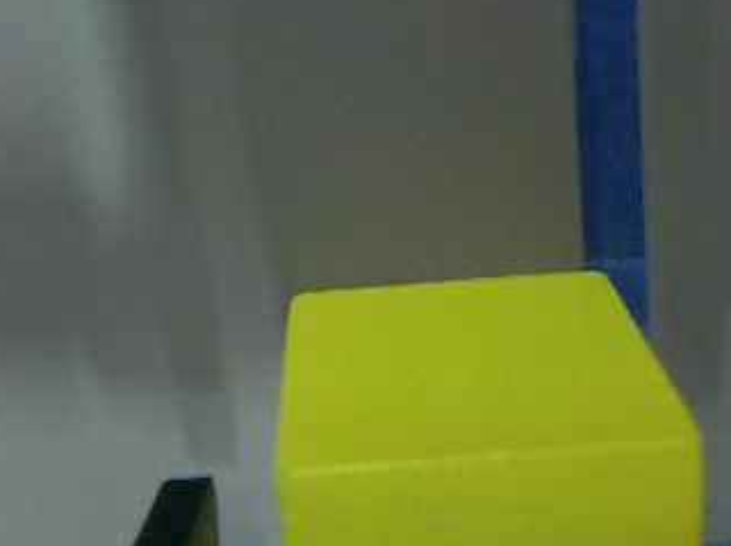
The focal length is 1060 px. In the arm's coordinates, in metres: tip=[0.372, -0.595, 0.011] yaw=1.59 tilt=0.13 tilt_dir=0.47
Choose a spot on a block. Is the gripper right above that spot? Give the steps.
Block: pixel (493, 460)
Spot straight below the gripper: (477, 514)
Offset right in the picture ≈ -0.002 m
Offset up in the picture ≈ 0.028 m
Picture right, in the arm's axes = (cos(yaw), sin(yaw)) = (cos(1.59), sin(1.59)) = (-0.019, 1.000)
Picture up, in the arm's axes = (-sin(yaw), cos(yaw)) = (-1.000, -0.019)
Move = offset right × picture right + offset up × picture up = -0.002 × (-0.019, 1.000) + 0.028 × (-1.000, -0.019) = (-0.028, -0.003) m
Goal = tip + move = (0.372, -0.595) + (-0.028, -0.003) = (0.344, -0.598) m
Distance to move = √((-0.028)² + (-0.003)²) = 0.028 m
Lined up (within 0.02 m)? 0.028 ≥ 0.02, so no
